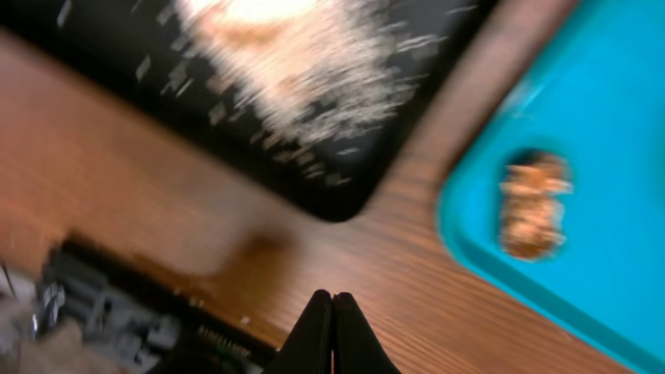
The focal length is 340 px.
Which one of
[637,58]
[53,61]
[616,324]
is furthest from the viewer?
[616,324]

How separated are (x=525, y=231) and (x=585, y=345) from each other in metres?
0.13

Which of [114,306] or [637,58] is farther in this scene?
[114,306]

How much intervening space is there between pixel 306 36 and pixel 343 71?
1.19 inches

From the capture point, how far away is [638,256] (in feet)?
0.75

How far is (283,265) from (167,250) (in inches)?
3.67

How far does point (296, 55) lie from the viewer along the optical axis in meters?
0.21

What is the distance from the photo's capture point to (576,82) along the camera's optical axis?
0.647 feet

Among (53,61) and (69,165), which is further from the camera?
(69,165)

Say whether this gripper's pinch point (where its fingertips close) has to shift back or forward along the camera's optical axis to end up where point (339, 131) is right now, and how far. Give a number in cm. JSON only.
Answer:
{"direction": "forward", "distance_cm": 12.6}

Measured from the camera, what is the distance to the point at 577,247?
0.759 feet

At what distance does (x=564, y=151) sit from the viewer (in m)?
0.21

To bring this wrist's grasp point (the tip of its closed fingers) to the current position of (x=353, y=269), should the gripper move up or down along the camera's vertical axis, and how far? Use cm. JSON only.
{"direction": "down", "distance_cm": 2.7}

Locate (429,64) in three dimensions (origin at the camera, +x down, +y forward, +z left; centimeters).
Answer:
(-7.5, 20.2, -5.8)

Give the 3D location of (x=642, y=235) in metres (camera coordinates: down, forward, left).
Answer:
(0.031, 0.224, -0.207)

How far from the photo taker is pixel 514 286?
23.9cm

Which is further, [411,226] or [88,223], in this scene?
[88,223]

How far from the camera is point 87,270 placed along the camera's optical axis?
0.26 meters

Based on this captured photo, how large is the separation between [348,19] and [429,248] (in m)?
0.16

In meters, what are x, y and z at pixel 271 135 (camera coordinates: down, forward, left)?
(-0.036, 0.226, 0.042)

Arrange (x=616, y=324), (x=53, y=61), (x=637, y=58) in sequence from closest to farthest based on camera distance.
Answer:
(x=637, y=58), (x=53, y=61), (x=616, y=324)

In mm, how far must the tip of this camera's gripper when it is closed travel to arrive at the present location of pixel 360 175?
143

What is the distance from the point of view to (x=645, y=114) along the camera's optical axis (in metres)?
0.20

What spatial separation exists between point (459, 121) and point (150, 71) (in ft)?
0.67

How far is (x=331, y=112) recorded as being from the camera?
21.7cm

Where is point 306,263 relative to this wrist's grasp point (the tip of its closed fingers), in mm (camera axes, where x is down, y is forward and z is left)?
(23, 162, 20)

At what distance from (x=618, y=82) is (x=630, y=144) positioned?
0.04 meters
